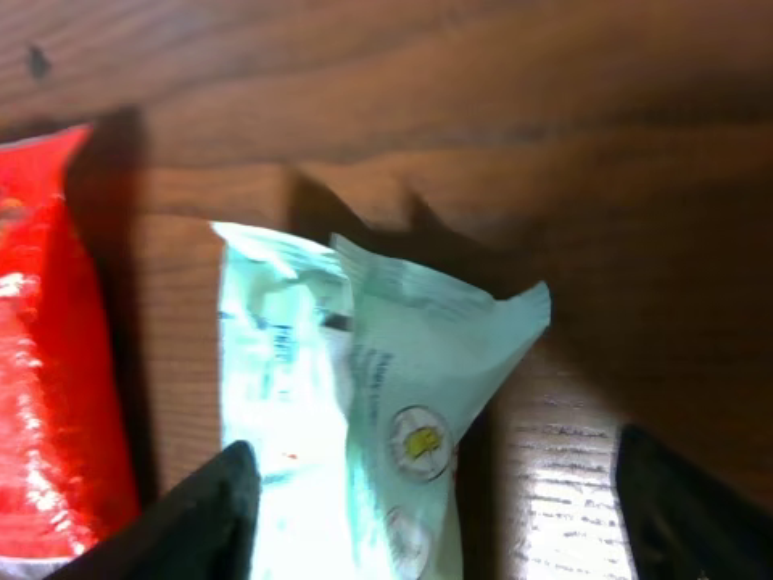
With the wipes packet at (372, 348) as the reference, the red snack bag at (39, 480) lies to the left in the picture.
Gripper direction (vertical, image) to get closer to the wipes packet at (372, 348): up.
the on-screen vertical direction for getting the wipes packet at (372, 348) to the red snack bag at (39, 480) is down
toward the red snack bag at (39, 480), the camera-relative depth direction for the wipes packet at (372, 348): farther
